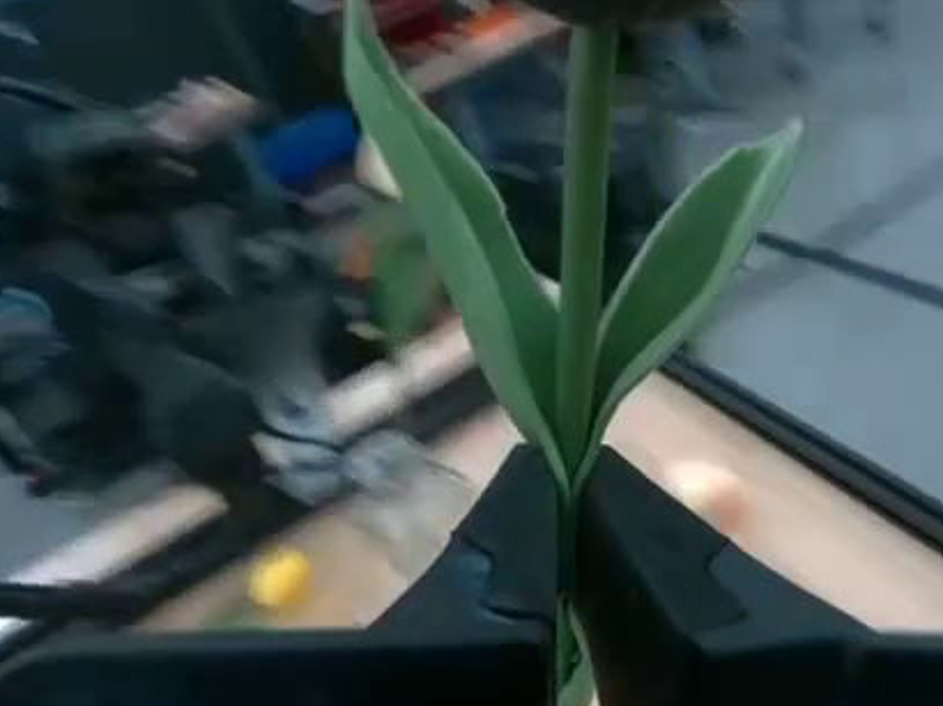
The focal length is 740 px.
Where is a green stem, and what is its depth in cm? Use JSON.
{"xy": [594, 40], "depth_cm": 7.9}
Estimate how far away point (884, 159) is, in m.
2.716
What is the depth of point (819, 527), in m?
0.473
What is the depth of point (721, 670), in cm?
5.3
